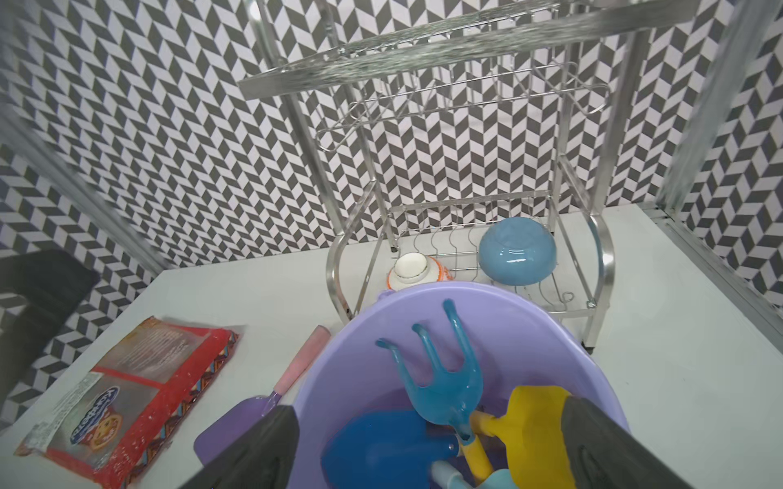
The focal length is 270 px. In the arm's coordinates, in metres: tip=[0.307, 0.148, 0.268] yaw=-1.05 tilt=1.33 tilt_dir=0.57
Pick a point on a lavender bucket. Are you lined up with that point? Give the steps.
Lavender bucket: pixel (423, 291)
Where the gripper would land if it went straight down: below the image
Offset right in the image ≈ -0.006 m
Offset up in the image ≈ 0.123 m
Image right, in the arm's axes = (cos(yaw), sin(yaw)) = (cos(-1.05), sin(-1.05)) = (0.498, -0.867)
Image up, in the arm's axes = (-sin(yaw), cos(yaw)) = (0.867, 0.498)
Move = offset right · image right + offset up · image up = -0.006 · (0.498, -0.867) + 0.123 · (0.867, 0.498) = (0.104, 0.066) m
Goal = tip + move = (0.307, 0.148) + (0.104, 0.066) = (0.411, 0.214) m
Distance to move = √(0.104² + 0.066²) = 0.123 m
Lined up (within 0.02 m)? 0.123 ≥ 0.02, so no
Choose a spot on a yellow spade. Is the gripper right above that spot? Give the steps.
Yellow spade: pixel (533, 423)
Where the gripper would land if it went straight down: below the image
Offset right in the image ≈ 0.068 m
Offset up in the image ≈ 0.046 m
Image right, in the arm's axes = (cos(yaw), sin(yaw)) = (cos(-1.05), sin(-1.05)) = (0.498, -0.867)
Image up, in the arm's axes = (-sin(yaw), cos(yaw)) = (0.867, 0.498)
Move = offset right · image right + offset up · image up = 0.068 · (0.498, -0.867) + 0.046 · (0.867, 0.498) = (0.074, -0.036) m
Goal = tip + move = (0.307, 0.148) + (0.074, -0.036) = (0.381, 0.112) m
Distance to move = √(0.074² + (-0.036)²) = 0.082 m
Lined up (within 0.02 m)? 0.082 ≥ 0.02, so no
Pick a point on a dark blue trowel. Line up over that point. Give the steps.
Dark blue trowel: pixel (381, 444)
Where the gripper would land if it went straight down: below the image
Offset right in the image ≈ -0.056 m
Offset up in the image ≈ 0.039 m
Image right, in the arm's axes = (cos(yaw), sin(yaw)) = (cos(-1.05), sin(-1.05)) = (0.498, -0.867)
Image up, in the arm's axes = (-sin(yaw), cos(yaw)) = (0.867, 0.498)
Move = offset right · image right + offset up · image up = -0.056 · (0.498, -0.867) + 0.039 · (0.867, 0.498) = (0.006, 0.068) m
Goal = tip + move = (0.307, 0.148) + (0.006, 0.068) = (0.313, 0.216) m
Distance to move = √(0.006² + 0.068²) = 0.068 m
Already lined up (within 0.02 m)? 0.068 ≥ 0.02, so no
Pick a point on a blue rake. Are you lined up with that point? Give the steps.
Blue rake: pixel (445, 389)
Where the gripper would land if it went straight down: below the image
Offset right in the image ≈ 0.001 m
Offset up in the image ≈ 0.076 m
Image right, in the arm's axes = (cos(yaw), sin(yaw)) = (cos(-1.05), sin(-1.05)) = (0.498, -0.867)
Image up, in the arm's axes = (-sin(yaw), cos(yaw)) = (0.867, 0.498)
Move = offset right · image right + offset up · image up = 0.001 · (0.498, -0.867) + 0.076 · (0.867, 0.498) = (0.066, 0.037) m
Goal = tip + move = (0.307, 0.148) + (0.066, 0.037) = (0.373, 0.185) m
Distance to move = √(0.066² + 0.037²) = 0.076 m
Lined up (within 0.02 m)? 0.076 ≥ 0.02, so no
